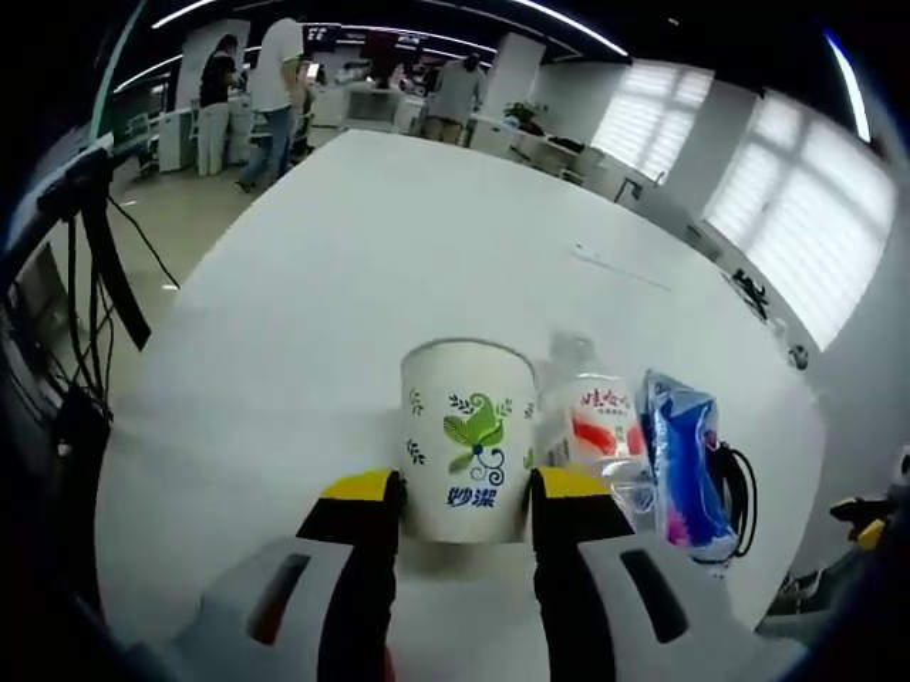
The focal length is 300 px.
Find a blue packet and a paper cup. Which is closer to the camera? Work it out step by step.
Blue packet: at (677, 412), depth: about 20.1 cm
Paper cup: at (469, 391), depth: about 11.0 cm
Comparison: 11.0 < 20.1
Closer: paper cup
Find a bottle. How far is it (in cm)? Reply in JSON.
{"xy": [589, 432], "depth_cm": 14.0}
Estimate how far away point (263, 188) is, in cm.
183.6
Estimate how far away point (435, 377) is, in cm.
11.4
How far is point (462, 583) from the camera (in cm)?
11.5
